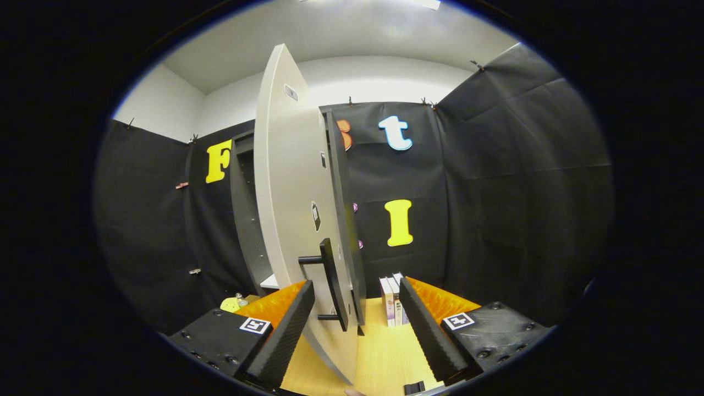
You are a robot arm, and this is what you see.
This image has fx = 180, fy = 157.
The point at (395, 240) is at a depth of 1018mm.
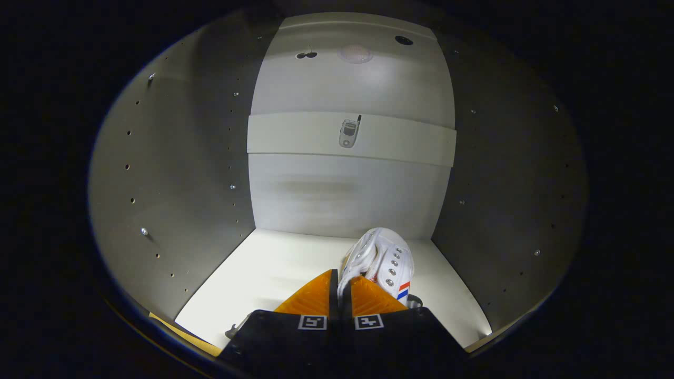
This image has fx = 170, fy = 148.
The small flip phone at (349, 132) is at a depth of 233mm.
